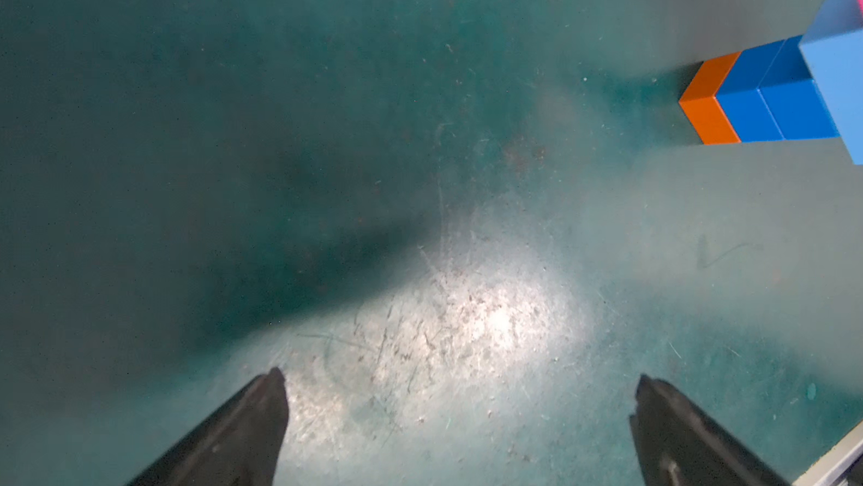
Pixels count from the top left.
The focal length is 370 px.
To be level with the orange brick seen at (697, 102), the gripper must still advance 12 centimeters.
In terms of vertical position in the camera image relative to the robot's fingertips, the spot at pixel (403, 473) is further down.
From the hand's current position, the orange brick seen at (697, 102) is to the right.
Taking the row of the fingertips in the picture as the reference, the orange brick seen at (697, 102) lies above it.
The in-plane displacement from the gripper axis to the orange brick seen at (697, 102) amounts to 12 centimeters to the right and 4 centimeters up.
